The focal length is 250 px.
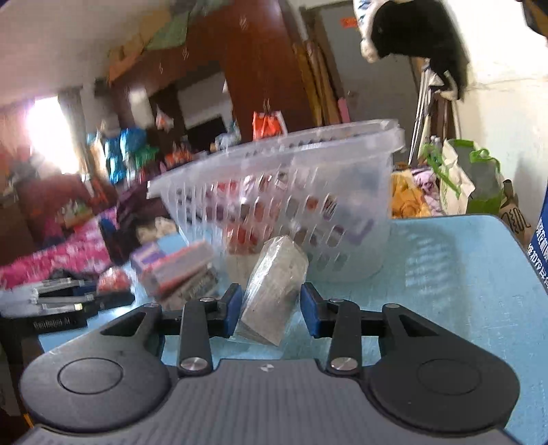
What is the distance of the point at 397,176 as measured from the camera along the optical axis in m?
1.002

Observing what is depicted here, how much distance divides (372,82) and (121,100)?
325.5 centimetres

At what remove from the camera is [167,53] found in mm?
2312

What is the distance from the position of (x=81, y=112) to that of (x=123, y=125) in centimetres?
78.5

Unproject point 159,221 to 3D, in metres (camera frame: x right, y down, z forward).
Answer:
(-0.503, -0.035, 1.068)

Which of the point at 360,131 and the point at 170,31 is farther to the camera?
the point at 170,31

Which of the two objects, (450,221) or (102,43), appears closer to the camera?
(450,221)

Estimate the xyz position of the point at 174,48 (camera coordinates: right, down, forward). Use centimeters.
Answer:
(-113.2, -209.1, 225.6)

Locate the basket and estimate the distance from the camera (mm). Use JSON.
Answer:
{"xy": [291, 205], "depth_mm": 211}

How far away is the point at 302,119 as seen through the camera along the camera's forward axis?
2.246m

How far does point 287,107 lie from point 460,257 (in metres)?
2.349

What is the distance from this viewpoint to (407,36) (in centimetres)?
79.2

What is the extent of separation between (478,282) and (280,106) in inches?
95.06

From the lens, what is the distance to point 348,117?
7.704 ft

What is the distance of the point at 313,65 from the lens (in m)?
2.222

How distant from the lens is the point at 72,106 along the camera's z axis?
2567 millimetres

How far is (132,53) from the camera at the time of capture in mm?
2458

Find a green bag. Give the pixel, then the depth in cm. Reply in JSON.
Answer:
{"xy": [473, 185], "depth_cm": 49.1}

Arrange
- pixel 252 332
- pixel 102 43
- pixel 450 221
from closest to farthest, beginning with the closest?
1. pixel 252 332
2. pixel 450 221
3. pixel 102 43
